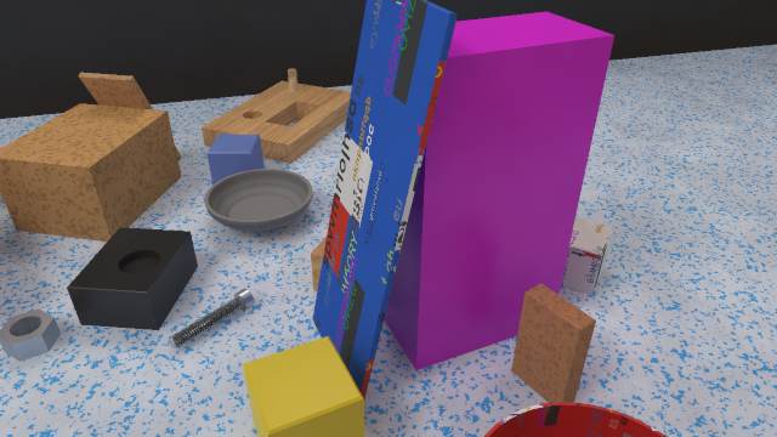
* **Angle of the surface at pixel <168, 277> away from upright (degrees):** 1
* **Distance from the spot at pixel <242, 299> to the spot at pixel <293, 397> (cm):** 11.9
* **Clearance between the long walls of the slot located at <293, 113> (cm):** 3.0
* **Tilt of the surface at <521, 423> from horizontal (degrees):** 90
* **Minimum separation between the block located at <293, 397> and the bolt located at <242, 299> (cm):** 7.1
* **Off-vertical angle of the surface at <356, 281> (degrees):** 12
